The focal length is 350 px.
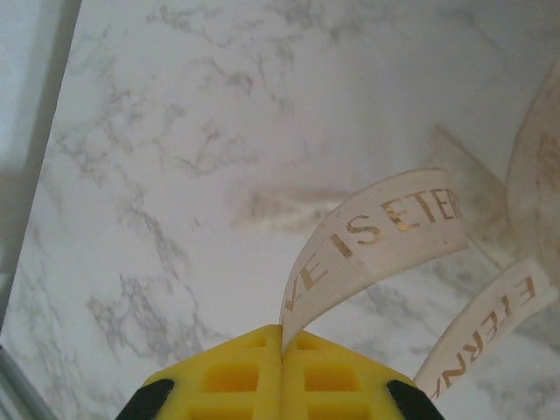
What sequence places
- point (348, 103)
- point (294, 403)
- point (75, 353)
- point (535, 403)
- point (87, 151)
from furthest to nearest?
point (87, 151), point (75, 353), point (348, 103), point (535, 403), point (294, 403)

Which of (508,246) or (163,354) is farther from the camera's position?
(163,354)

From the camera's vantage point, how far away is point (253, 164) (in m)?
0.220

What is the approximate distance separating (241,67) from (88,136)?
0.643 ft

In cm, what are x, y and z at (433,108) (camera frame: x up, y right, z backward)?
(4.9, 7.3, -16.3)

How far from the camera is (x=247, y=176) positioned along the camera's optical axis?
0.222m

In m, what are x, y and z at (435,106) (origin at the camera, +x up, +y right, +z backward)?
(0.051, 0.074, -0.162)

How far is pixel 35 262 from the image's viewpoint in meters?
0.373

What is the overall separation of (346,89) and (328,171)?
0.047m

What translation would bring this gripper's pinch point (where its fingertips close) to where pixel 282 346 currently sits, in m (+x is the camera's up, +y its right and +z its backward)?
(0.006, 0.000, 0.015)

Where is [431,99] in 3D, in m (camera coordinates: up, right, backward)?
(0.054, 0.073, -0.164)

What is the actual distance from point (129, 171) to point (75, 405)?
0.211 m

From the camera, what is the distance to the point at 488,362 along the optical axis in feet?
0.457

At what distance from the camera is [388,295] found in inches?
6.47

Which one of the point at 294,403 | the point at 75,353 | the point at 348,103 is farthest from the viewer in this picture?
the point at 75,353

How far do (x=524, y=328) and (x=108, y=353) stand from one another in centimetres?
28.7

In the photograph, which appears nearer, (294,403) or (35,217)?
(294,403)

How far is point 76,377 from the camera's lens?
11.92 inches

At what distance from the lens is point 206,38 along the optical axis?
0.259m

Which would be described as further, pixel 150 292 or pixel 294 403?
pixel 150 292

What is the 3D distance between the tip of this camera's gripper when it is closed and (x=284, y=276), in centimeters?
10.5

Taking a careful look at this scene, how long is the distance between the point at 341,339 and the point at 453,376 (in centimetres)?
5.2

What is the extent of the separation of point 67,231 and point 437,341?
0.342 meters

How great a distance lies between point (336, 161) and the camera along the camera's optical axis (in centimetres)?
18.8

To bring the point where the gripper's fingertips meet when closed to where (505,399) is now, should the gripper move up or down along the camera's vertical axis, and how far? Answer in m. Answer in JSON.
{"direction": "down", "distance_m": 0.038}

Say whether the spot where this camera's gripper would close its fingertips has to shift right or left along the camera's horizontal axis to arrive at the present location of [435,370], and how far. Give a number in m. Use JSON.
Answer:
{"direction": "right", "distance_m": 0.067}

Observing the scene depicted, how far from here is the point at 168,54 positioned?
11.17 inches
